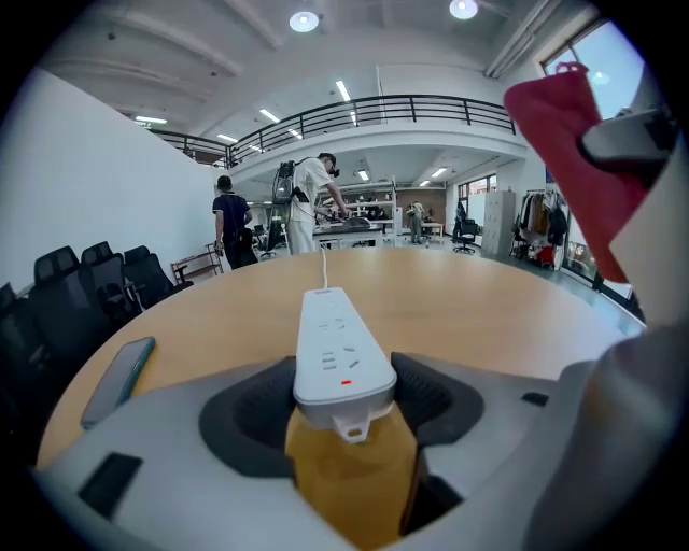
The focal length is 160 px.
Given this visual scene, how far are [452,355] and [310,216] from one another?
56.90 inches

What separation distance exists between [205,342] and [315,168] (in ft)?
4.879

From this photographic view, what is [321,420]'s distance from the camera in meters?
0.067

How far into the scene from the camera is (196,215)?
205.2cm

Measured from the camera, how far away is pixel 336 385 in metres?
0.072

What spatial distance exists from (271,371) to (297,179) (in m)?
1.519

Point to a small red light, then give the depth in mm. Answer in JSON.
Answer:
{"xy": [347, 382], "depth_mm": 74}

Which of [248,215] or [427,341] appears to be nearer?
[427,341]

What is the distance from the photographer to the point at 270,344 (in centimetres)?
18.5

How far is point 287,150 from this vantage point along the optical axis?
319.4 cm

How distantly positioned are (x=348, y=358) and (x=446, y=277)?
333 millimetres

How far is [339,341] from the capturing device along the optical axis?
9.9 cm

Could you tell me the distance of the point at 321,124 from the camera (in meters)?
3.170

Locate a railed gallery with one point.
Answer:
(365, 107)

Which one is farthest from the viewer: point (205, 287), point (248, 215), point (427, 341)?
point (248, 215)

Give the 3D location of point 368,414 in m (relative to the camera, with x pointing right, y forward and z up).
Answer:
(0.014, 0.071, -0.075)

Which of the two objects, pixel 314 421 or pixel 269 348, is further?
pixel 269 348

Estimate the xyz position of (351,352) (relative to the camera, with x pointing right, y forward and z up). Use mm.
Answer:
(5, 92, -46)

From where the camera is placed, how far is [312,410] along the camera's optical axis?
65 mm
